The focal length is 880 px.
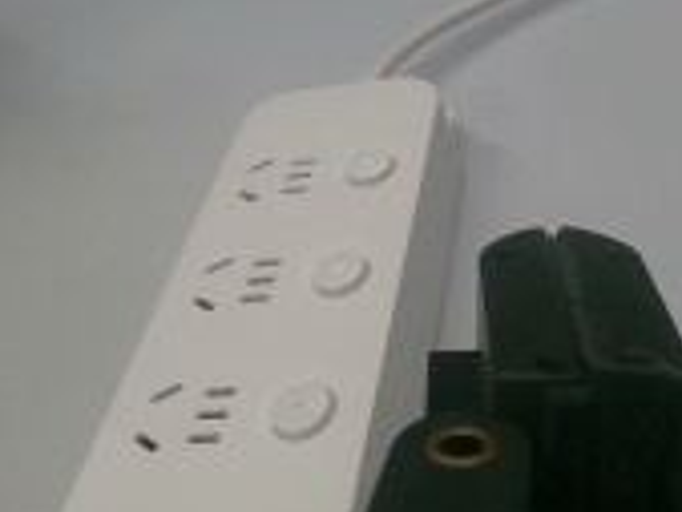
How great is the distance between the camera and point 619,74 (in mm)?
307

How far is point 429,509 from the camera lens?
64 mm

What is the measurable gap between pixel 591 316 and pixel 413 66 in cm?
28.1

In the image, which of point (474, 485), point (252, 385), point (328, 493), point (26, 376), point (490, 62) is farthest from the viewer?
point (490, 62)

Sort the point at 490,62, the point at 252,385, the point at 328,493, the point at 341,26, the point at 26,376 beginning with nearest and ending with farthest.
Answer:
the point at 328,493 → the point at 252,385 → the point at 26,376 → the point at 490,62 → the point at 341,26

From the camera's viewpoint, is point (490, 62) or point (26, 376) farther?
point (490, 62)

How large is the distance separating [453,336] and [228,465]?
76mm

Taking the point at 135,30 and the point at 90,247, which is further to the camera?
the point at 135,30

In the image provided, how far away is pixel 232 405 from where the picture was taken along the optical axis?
0.680 feet

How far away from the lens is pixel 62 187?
36.0cm

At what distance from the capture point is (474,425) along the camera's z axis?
0.07 meters

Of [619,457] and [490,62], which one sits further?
[490,62]

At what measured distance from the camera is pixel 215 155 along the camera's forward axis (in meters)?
0.34

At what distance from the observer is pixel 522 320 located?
8.5cm

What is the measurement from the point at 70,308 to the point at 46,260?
0.109ft

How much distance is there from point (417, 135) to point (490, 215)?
35 millimetres

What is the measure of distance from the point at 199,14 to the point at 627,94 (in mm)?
230

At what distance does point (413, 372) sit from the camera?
0.722ft

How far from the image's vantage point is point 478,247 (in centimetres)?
26.5

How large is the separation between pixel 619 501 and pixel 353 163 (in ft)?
0.63

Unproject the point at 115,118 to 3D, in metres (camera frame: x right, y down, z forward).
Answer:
(-0.094, -0.059, 0.388)

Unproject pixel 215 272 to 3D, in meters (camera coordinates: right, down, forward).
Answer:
(-0.033, 0.004, 0.245)

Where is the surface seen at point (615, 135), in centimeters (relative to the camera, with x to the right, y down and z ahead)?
(9.2, -4.0, 28.3)
